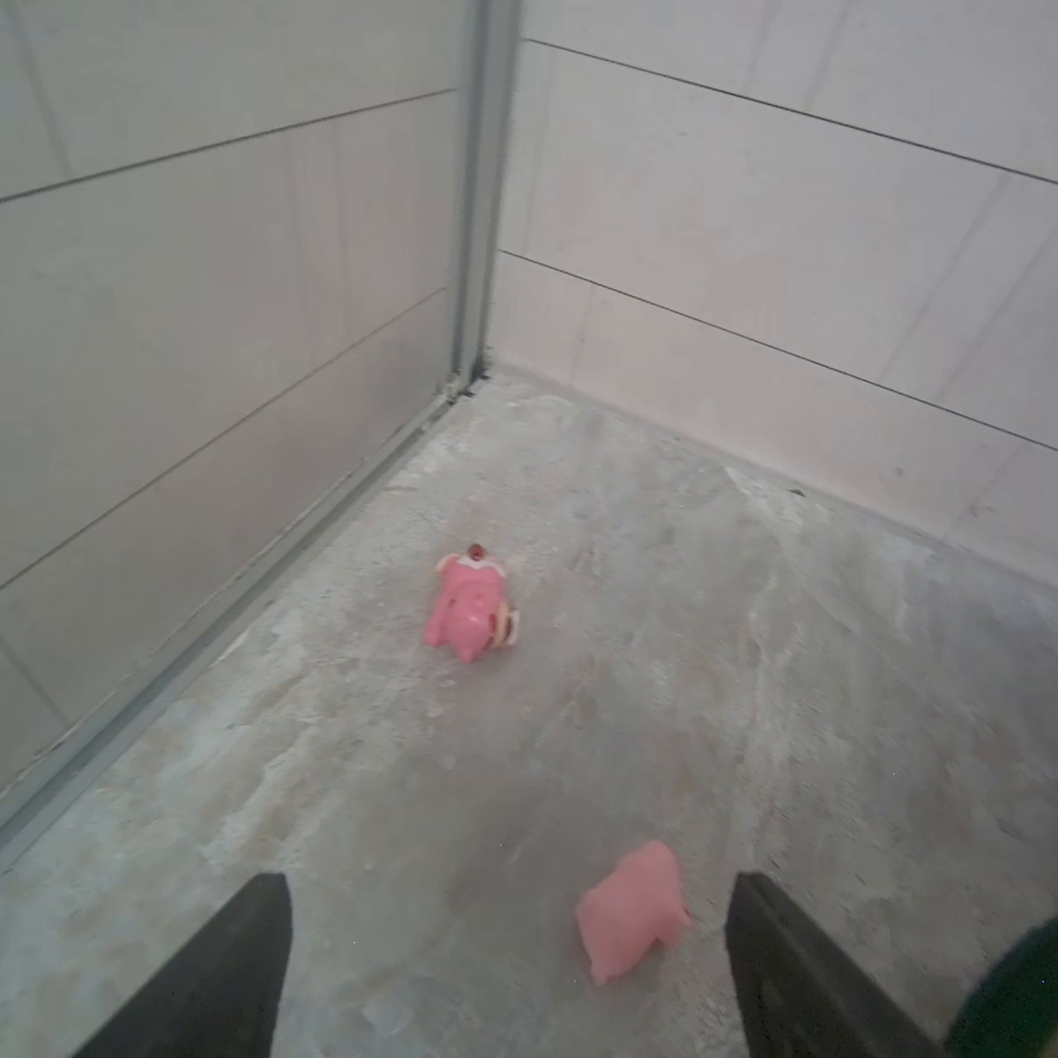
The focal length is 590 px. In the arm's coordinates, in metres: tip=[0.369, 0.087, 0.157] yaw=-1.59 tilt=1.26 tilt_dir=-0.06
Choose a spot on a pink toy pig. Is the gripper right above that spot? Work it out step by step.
Pink toy pig: pixel (466, 610)
Spot straight below the gripper: (452, 1041)
Offset right in the image ~ -0.007 m (as if seen from straight overhead; perspective puts the point's pixel right of the landing spot)
Offset up in the image ~ 0.160 m
Image right, in the arm's axes = (cos(yaw), sin(yaw)) = (cos(-1.59), sin(-1.59)) = (-0.019, -1.000)
Image up, in the arm's axes = (-sin(yaw), cos(yaw)) = (1.000, -0.019)
Move = offset right * image right + offset up * image up = -0.007 * (-0.019, -1.000) + 0.160 * (1.000, -0.019) = (0.160, 0.004) m
Target = tip + move = (0.369, 0.087) + (0.160, 0.004) = (0.529, 0.091) m
Length of the move = sqrt(0.160**2 + 0.004**2) = 0.160 m
Lined up (within 0.02 m)? 0.160 >= 0.02, so no
